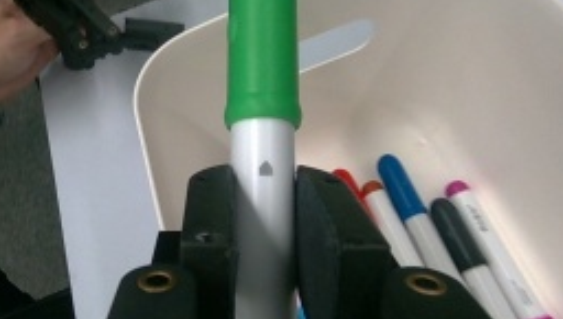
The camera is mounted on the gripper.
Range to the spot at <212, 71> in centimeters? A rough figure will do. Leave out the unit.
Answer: 25
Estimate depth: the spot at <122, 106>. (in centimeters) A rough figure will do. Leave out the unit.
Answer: 39
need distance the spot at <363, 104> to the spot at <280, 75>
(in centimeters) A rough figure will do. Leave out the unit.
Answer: 22
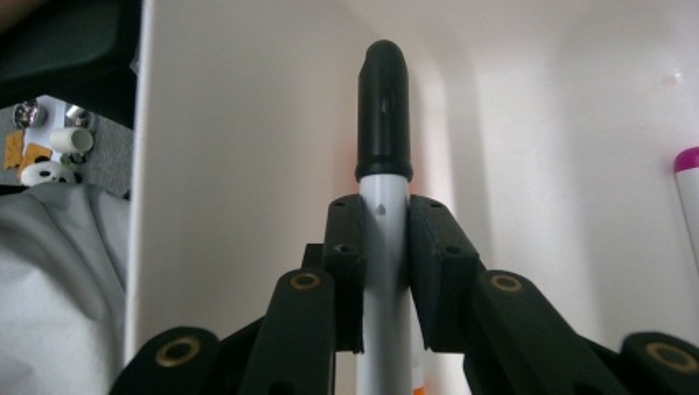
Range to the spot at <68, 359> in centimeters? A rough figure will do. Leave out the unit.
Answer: 27
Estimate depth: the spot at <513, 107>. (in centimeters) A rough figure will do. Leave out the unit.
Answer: 18
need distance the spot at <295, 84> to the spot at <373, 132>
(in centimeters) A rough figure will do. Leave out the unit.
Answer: 4
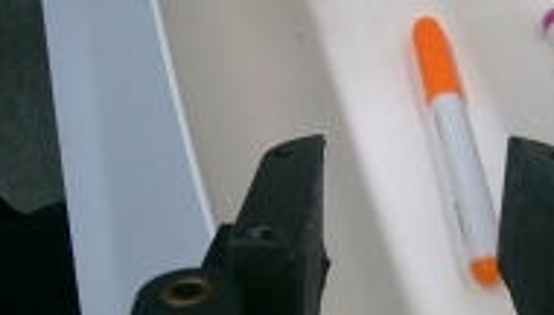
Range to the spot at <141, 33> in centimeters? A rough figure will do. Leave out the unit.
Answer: 37
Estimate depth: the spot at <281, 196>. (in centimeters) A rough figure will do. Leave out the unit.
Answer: 9
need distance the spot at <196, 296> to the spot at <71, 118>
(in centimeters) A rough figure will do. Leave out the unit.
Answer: 31
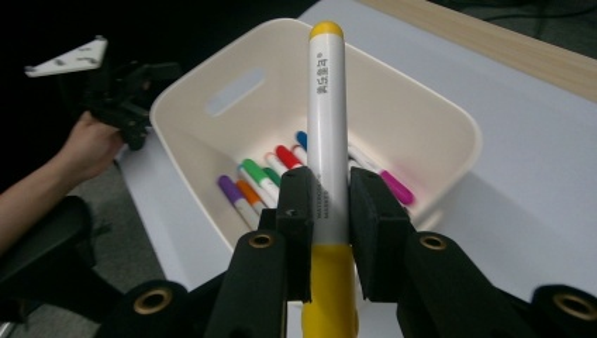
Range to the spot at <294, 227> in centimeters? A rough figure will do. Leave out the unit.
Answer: 7
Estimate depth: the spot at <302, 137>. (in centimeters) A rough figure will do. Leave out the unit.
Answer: 40
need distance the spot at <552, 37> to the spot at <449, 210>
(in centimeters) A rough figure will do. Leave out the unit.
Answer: 137
